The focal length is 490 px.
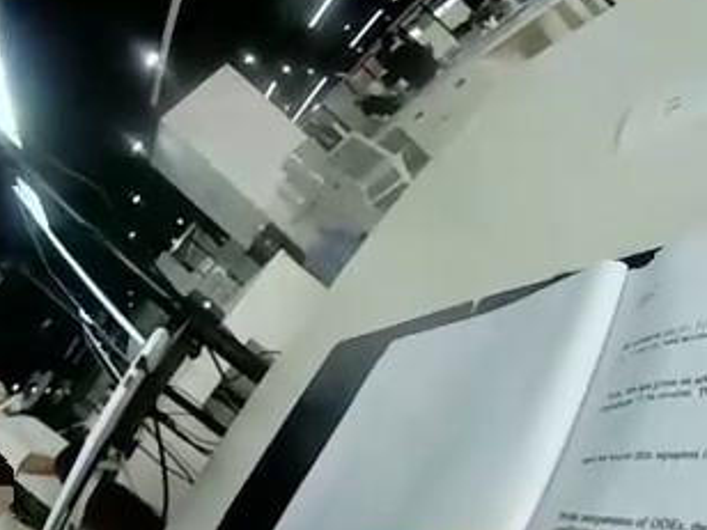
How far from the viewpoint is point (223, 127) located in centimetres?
443.2

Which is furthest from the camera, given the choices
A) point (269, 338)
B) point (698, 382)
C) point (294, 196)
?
point (294, 196)

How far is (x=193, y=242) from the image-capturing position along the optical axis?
4.796m

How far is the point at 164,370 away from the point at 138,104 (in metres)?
4.317

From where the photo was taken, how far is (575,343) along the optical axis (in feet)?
0.478

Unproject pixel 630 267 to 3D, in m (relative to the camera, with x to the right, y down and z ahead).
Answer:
(0.099, -0.002, 0.155)

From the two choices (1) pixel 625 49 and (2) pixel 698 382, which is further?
(1) pixel 625 49

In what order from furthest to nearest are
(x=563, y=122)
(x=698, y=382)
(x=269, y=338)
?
(x=269, y=338) > (x=563, y=122) > (x=698, y=382)

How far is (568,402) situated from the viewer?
0.128m

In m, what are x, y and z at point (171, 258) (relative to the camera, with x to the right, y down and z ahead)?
(-1.862, -0.118, 4.716)

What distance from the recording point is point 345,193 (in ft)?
12.012

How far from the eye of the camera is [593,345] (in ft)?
0.451

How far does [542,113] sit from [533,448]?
16.31 inches

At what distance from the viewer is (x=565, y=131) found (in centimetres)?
35.2

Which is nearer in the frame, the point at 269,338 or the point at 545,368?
the point at 545,368

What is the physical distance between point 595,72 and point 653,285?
38.5 cm

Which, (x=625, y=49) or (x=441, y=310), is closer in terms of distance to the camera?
(x=441, y=310)

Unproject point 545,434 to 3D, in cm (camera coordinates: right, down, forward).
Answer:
(5.6, 4.9, 12.7)

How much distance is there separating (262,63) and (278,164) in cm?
126.9

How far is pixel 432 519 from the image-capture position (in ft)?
0.466

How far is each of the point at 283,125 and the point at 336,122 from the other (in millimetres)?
543

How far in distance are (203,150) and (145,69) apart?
37.80 inches

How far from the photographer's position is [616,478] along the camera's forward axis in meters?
0.093
